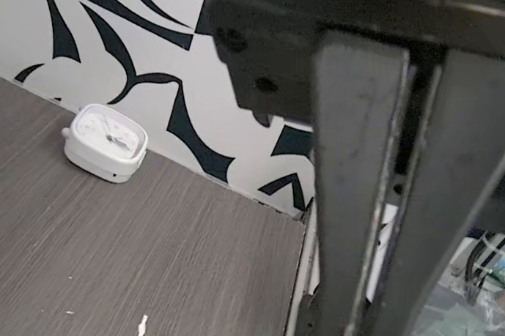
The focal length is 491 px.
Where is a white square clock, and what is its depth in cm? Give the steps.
Pixel: (106, 143)
Opposite edges: (87, 172), (121, 113)
Size in pixels = sqrt((121 - 87)^2 + (172 - 113)^2) = 68 px
Real size ≈ 9.1 cm
Depth = focal length * real size / size in pixels = 491 * 9.1 / 68 = 65.7 cm
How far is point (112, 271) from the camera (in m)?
0.550
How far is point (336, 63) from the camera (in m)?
0.099
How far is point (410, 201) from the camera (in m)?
0.096
